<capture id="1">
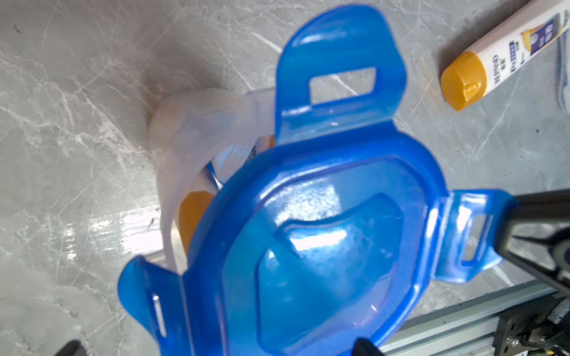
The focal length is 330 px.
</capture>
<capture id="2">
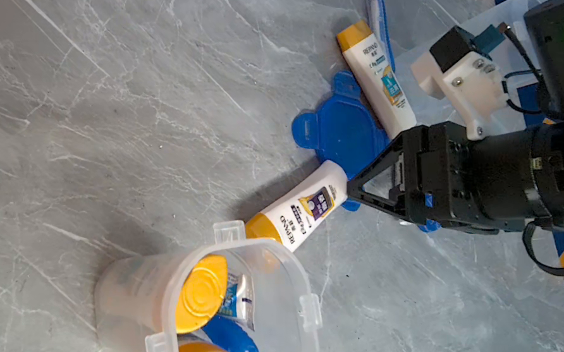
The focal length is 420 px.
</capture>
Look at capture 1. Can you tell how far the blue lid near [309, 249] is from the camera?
approximately 89 mm
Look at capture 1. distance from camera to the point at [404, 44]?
approximately 270 mm
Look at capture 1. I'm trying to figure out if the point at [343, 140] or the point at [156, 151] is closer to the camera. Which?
the point at [343, 140]
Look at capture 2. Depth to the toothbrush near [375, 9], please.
approximately 505 mm
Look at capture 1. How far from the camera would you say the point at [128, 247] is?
approximately 219 mm
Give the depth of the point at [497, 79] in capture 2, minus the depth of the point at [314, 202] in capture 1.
284 mm
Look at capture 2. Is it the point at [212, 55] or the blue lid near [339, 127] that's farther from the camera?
the blue lid near [339, 127]
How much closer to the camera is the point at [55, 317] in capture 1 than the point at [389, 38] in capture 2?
322 mm
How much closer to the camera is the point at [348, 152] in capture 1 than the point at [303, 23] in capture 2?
362 mm
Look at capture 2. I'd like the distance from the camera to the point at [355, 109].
approximately 461 mm
